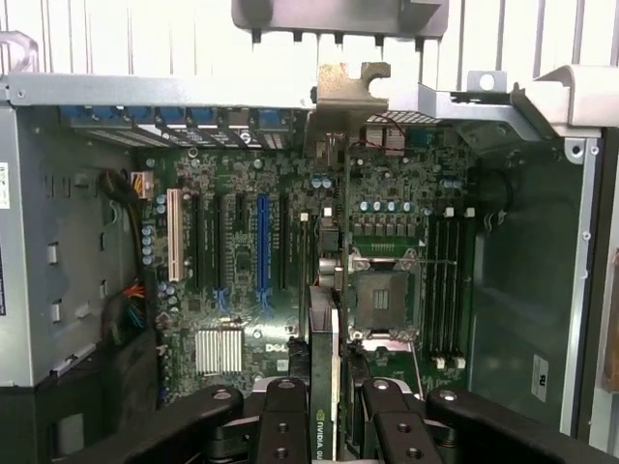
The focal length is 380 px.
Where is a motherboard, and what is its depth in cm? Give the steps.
Location: (235, 219)
Endpoints: (148, 272), (471, 255)
Apparent span = √((471 - 148)² + (272 - 255)²) = 323 px
Actual span ≈ 31.2 cm
Distance from the camera = focal length × actual span / apparent span = 380 × 31.2 / 323 = 36.7 cm
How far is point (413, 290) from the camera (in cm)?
37.4
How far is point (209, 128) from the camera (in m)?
0.253
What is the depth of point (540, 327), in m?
0.261
